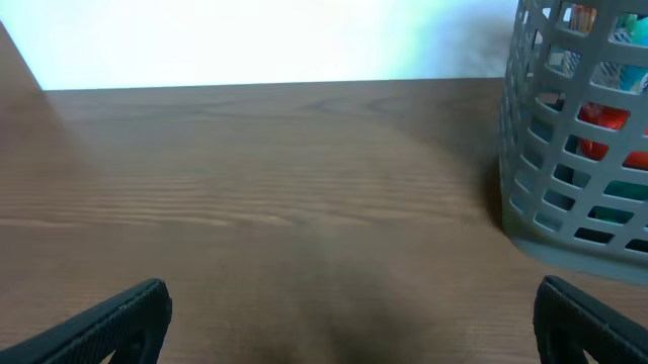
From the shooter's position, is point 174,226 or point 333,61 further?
point 333,61

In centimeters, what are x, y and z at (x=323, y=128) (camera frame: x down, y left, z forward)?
(-7.6, 0.4, 46.7)

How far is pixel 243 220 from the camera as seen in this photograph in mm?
331

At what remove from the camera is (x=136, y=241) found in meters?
0.314

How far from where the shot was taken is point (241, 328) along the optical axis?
243 millimetres

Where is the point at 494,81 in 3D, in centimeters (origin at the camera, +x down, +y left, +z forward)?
(-17.7, -29.5, 57.2)

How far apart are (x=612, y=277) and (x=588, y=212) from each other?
77 mm

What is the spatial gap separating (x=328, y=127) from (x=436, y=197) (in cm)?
19.1

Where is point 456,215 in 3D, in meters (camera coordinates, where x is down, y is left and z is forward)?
(0.033, -0.128, 0.325)

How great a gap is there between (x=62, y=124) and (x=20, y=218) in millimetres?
226

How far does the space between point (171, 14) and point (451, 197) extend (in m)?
0.518

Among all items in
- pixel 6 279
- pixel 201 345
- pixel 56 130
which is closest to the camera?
pixel 201 345

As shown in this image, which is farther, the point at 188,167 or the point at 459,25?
the point at 459,25

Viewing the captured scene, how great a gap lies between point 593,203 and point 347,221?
19.2cm

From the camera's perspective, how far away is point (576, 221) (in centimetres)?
23.3

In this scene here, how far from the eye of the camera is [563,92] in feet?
0.620

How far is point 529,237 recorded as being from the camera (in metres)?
0.273

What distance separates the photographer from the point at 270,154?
423mm

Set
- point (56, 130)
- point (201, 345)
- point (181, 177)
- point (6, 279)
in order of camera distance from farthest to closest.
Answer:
1. point (56, 130)
2. point (181, 177)
3. point (6, 279)
4. point (201, 345)

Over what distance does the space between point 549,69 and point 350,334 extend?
0.217 m

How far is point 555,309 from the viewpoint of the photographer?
8.2 centimetres

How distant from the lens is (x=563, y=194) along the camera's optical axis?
223 millimetres

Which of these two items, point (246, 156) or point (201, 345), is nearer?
point (201, 345)
